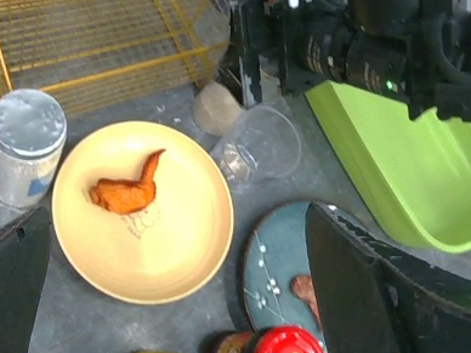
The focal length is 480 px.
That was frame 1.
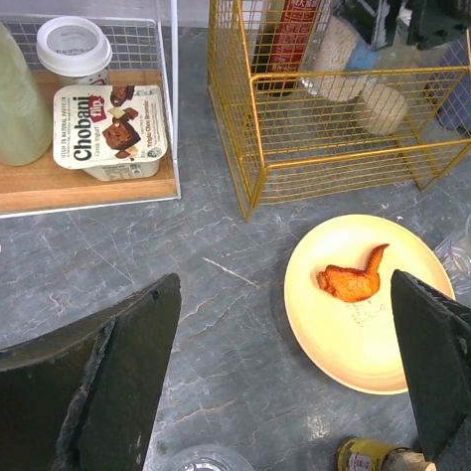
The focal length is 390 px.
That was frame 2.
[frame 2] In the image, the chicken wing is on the right.
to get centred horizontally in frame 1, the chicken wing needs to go right.
